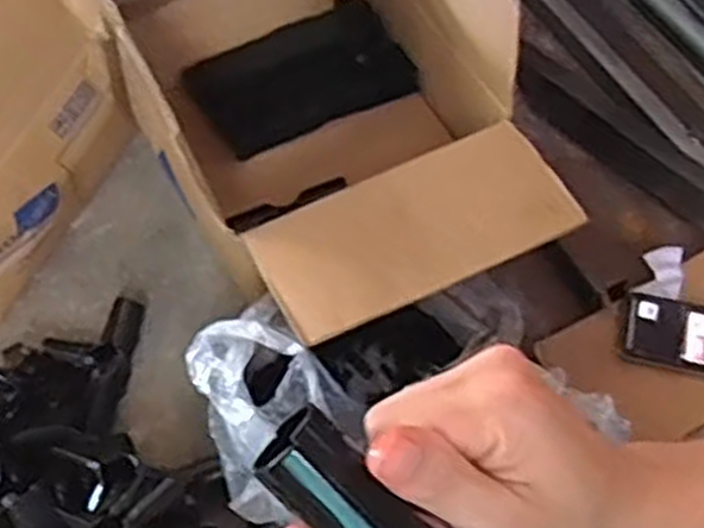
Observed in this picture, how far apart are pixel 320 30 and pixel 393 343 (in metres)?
0.393

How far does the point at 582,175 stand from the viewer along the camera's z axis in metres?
0.976

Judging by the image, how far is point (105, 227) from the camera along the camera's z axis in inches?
38.72

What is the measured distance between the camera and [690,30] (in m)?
1.003

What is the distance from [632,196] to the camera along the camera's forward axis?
0.948m

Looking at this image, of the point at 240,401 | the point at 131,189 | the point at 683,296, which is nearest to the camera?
the point at 240,401

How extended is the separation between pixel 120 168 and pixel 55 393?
27.3cm

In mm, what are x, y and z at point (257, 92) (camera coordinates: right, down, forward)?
(-109, -198, 1069)

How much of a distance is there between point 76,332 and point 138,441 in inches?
5.54

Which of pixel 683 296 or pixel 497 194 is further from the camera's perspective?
pixel 683 296

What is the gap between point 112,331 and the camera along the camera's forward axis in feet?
2.889

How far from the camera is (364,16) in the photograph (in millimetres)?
1048

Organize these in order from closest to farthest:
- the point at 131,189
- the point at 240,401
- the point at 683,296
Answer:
the point at 240,401 < the point at 683,296 < the point at 131,189

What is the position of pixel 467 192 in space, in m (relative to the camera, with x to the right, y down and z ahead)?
(0.101, -0.062, 0.798)

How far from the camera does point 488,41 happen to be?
81.7 cm

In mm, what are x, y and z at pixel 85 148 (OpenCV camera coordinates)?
(-272, -118, 952)

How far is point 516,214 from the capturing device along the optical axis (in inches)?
30.77

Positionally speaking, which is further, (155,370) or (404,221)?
(155,370)

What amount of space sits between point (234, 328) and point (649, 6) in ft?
2.047

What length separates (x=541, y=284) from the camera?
0.902 metres

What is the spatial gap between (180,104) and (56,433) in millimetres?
393

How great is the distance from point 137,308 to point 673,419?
1.678ft

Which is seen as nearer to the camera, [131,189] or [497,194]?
[497,194]
